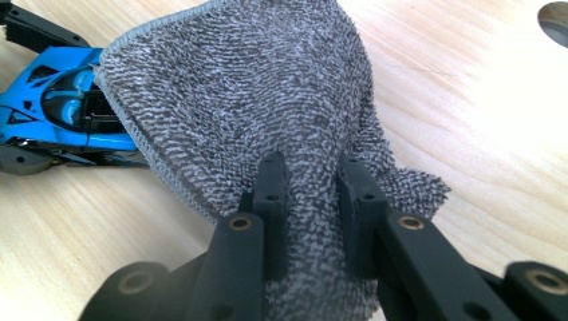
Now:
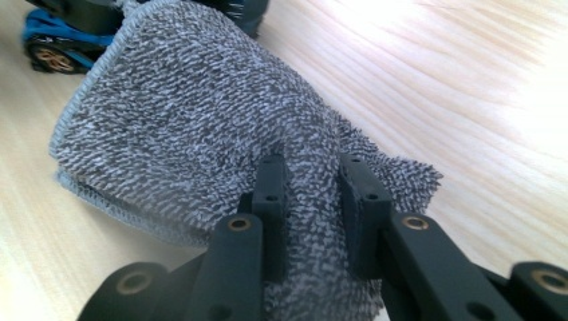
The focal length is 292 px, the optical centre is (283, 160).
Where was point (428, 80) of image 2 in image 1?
[428, 160]
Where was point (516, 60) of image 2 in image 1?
[507, 134]
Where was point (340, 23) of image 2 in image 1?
hidden
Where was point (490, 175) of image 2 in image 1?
[492, 264]
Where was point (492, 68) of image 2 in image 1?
[486, 144]
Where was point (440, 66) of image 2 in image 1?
[438, 142]
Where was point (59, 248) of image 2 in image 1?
out of view
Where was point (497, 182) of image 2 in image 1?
[498, 271]
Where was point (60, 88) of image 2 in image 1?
[46, 184]
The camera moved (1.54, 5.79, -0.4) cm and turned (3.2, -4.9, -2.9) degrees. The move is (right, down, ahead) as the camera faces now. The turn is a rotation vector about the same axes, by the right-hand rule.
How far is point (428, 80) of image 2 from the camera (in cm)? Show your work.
Match in image 1: (428, 160)
Lens distortion: small
Corrected for the turn = (428, 160) rotated by (-3.2, 4.9, 2.9) degrees = (460, 185)
Shift in y = 185 - 80 = 105 px
Pixels from centre = 185 - 160 = 25 px
Depth = (focal length · move down - pixels from centre · move ahead) / shift = (292 · 5.79 - 25 · (-0.4)) / 105 = (1690.68 - (-10)) / 105 = 1700.68 / 105 = 16.2 cm
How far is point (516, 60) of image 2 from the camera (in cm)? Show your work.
Match in image 1: (507, 134)
Lens distortion: small
Corrected for the turn = (507, 134) rotated by (-3.2, 4.9, 2.9) degrees = (550, 162)
Shift in y = 162 - 60 = 102 px
Pixels from centre = 162 - 160 = 2 px
Depth = (focal length · move down - pixels from centre · move ahead) / shift = (292 · 5.79 - 2 · (-0.4)) / 102 = (1690.68 - (-0.8)) / 102 = 1691.48 / 102 = 16.6 cm
